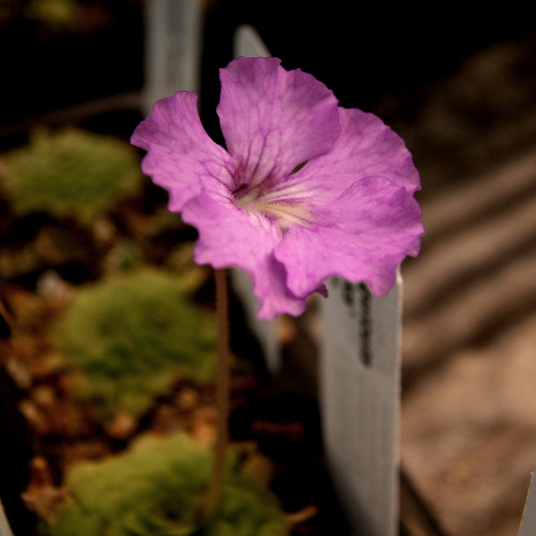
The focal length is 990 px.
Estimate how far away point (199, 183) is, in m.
0.098
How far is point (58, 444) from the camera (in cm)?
15.6
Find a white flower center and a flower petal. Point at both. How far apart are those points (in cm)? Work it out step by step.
White flower center: pixel (275, 208), depth ≈ 10.6 cm
Flower petal: pixel (354, 239), depth ≈ 9.9 cm
Offset in the image plane ≈ 0.9 cm
Depth offset = 10.6 - 9.9 = 0.7 cm
Distance = sqrt(offset in the image plane^2 + depth offset^2) = sqrt(0.9^2 + 0.7^2) = 1.1 cm
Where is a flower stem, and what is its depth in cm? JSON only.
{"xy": [220, 402], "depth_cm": 11.5}
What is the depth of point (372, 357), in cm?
12.3
